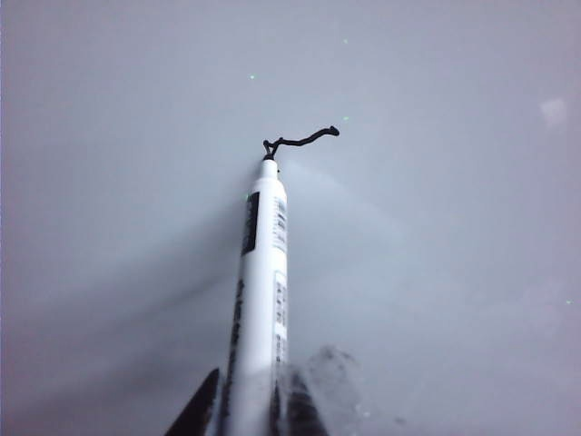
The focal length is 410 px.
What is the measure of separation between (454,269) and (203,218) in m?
0.106

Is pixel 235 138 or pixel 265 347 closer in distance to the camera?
pixel 265 347

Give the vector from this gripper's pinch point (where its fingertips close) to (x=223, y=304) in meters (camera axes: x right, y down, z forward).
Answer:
(-0.025, 0.004, 0.097)

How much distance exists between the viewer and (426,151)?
0.494 feet

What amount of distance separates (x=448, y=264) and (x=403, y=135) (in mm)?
50

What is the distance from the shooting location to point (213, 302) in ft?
0.632

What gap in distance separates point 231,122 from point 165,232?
0.060 metres

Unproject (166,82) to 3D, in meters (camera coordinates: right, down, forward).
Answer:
(-0.057, -0.060, 0.184)

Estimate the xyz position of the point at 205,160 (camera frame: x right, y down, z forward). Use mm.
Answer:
(-40, -25, 183)

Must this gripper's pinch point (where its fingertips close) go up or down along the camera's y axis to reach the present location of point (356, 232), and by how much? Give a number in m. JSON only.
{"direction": "up", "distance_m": 0.031}

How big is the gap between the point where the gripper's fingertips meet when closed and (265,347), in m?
0.007

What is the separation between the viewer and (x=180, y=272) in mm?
192

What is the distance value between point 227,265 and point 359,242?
0.062 m

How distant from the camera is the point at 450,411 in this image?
16.3cm

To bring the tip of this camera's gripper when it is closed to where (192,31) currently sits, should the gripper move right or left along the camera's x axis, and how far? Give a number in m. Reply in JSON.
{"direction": "left", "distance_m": 0.035}

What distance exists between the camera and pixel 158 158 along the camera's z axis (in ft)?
0.620

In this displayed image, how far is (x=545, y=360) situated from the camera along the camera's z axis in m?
0.147

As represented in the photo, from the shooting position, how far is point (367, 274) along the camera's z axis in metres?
0.166

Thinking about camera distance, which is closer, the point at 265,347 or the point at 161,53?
the point at 265,347

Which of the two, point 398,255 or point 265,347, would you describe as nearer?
point 265,347

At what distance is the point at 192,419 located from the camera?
0.267 ft

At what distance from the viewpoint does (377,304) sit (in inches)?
6.55

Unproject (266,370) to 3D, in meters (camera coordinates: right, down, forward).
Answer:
(-0.007, 0.035, 0.095)

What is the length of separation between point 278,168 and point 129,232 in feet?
0.269

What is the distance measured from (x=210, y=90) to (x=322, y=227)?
0.076 m
